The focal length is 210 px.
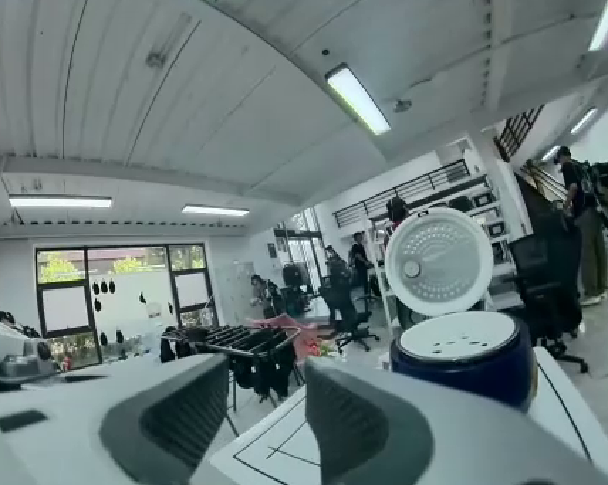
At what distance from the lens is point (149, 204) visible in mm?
2910

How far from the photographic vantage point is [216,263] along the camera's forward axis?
4.537 m

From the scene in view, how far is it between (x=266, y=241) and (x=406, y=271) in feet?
15.845

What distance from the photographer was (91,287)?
2.621 meters

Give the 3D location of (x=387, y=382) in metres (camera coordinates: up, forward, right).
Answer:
(-0.054, 0.075, 0.035)

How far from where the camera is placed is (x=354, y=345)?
2999mm

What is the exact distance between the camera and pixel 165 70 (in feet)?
3.850

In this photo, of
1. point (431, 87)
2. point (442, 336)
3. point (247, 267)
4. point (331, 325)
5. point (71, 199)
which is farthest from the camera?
point (247, 267)

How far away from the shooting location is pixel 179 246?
13.768ft

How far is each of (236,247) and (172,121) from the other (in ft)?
11.399

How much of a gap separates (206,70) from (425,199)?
3074mm

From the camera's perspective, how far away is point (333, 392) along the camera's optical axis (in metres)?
0.083

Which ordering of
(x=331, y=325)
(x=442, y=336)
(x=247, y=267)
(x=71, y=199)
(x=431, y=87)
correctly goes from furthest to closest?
1. (x=247, y=267)
2. (x=331, y=325)
3. (x=431, y=87)
4. (x=71, y=199)
5. (x=442, y=336)

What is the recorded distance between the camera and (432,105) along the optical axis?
2.537 metres

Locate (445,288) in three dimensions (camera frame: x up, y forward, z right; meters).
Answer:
(-0.112, 0.510, 0.364)

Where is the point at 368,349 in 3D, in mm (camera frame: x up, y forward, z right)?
(-1429, 2718, 911)

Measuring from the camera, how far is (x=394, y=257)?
579mm

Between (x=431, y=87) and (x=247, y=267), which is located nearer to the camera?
(x=431, y=87)

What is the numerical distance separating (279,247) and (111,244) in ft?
11.579

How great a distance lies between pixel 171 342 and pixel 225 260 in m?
3.104

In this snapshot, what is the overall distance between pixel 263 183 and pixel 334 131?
1.479m

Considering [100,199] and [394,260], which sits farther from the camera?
[100,199]
